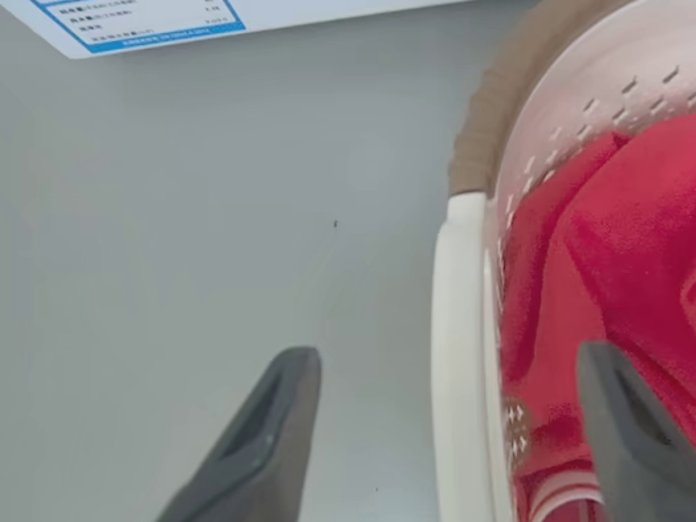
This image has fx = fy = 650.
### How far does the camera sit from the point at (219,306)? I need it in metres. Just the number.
0.289

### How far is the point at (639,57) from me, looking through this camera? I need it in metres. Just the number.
0.149

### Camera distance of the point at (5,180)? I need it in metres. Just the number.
0.315

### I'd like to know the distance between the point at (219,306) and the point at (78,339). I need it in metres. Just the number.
0.062

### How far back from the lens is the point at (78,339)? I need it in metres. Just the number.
0.300

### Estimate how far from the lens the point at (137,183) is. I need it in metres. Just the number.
0.302

